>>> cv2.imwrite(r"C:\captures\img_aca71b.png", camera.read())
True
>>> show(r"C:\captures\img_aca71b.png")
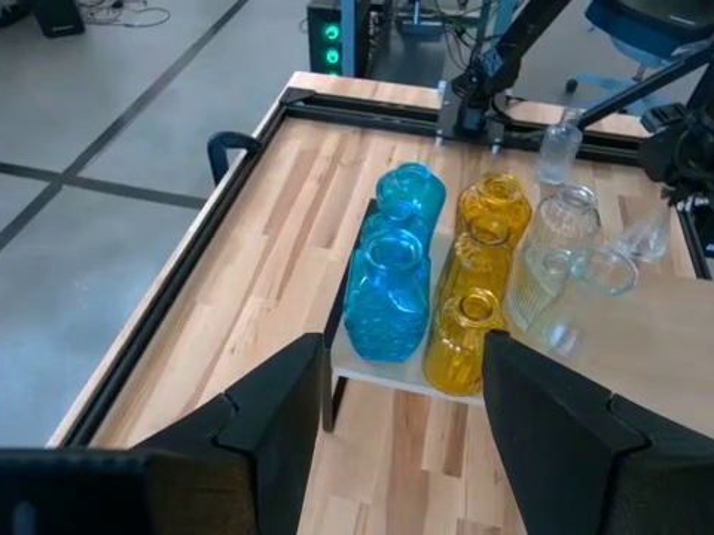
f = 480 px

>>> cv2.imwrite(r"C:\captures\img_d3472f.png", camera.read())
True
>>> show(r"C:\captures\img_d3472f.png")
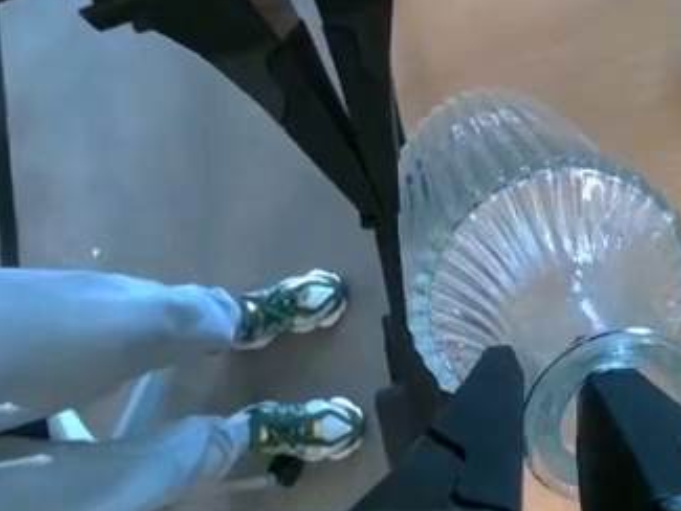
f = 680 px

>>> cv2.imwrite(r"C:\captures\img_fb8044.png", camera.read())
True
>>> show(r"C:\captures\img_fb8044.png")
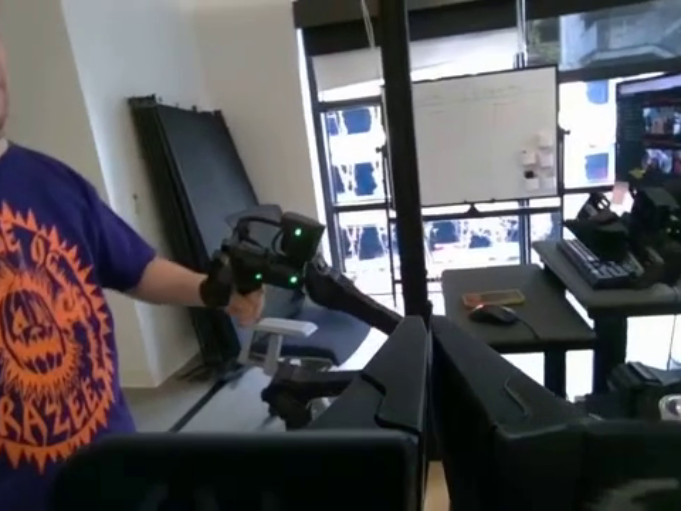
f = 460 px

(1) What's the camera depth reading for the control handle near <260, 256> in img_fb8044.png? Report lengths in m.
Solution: ~0.75 m
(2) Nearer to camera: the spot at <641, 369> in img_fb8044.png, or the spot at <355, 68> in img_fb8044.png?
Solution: the spot at <641, 369> in img_fb8044.png
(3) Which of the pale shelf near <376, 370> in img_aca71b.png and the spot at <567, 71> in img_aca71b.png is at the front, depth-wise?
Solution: the pale shelf near <376, 370> in img_aca71b.png
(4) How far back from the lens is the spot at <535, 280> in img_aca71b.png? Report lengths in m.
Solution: ~0.42 m
